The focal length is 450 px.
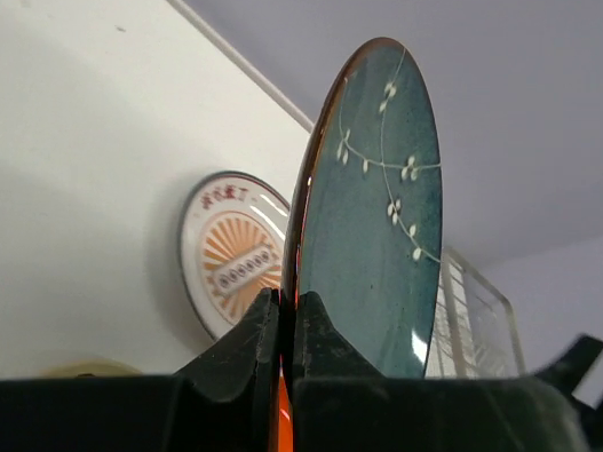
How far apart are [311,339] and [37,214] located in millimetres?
278

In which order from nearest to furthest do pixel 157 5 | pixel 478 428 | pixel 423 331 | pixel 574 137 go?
pixel 478 428, pixel 423 331, pixel 157 5, pixel 574 137

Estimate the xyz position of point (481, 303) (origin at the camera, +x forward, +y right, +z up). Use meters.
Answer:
(1.020, 0.416, -0.180)

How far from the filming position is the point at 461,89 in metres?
0.63

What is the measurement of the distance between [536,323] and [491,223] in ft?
0.78

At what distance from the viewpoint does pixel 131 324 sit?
33.2 cm

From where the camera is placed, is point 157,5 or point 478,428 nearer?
point 478,428

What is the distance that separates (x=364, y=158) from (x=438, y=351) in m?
0.69

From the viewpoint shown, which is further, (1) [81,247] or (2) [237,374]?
(1) [81,247]

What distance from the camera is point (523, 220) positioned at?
88.6cm

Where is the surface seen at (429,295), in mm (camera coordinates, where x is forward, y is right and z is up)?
(215, 62, -34)

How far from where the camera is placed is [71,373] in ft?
0.90

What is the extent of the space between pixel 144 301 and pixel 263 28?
0.38m

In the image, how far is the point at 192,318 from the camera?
1.238 feet

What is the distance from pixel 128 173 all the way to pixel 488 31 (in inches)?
17.94

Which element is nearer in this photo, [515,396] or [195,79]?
[515,396]

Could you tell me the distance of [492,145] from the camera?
2.350ft

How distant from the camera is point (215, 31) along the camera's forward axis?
0.56m

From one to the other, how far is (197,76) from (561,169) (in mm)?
620

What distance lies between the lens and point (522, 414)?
3.1 cm

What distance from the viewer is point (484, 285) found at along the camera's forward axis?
1.03 meters

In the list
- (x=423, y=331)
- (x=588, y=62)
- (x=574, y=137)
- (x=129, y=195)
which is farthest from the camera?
(x=574, y=137)

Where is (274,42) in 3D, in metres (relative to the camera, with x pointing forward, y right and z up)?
(0.580, -0.035, 0.233)
